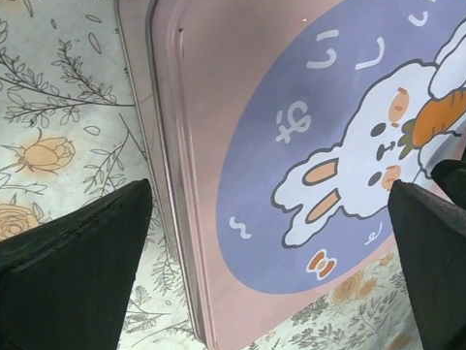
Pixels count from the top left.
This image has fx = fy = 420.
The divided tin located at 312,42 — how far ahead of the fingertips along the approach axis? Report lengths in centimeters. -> 2.9
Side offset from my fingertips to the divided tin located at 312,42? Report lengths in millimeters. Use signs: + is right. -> +13
